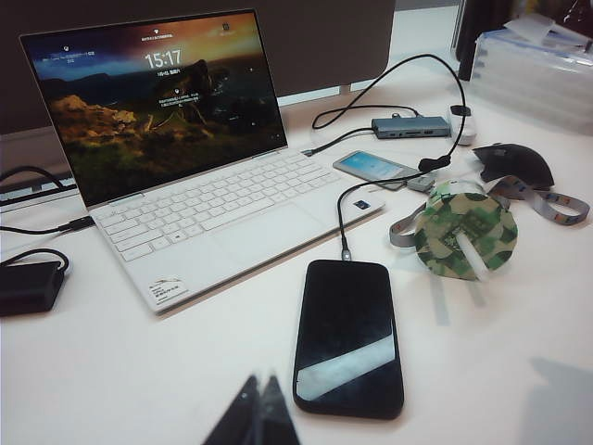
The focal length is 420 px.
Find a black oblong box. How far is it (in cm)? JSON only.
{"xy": [28, 286], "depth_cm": 38.0}
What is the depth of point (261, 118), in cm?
62.4
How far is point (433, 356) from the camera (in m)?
0.343
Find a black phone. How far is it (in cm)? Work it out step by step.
Pixel: (348, 336)
Opposite edges: (298, 335), (396, 342)
Size in pixels = √((396 - 298)² + (342 - 335)²) = 98 px
Actual size ≈ 8.0 cm
Distance from the camera = focal length · actual size / size in pixels = 420 · 8.0 / 98 = 34.3 cm
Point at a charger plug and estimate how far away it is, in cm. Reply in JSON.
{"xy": [346, 253], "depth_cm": 44.3}
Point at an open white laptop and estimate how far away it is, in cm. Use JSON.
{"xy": [199, 195], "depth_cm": 53.4}
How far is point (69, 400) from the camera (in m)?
0.310
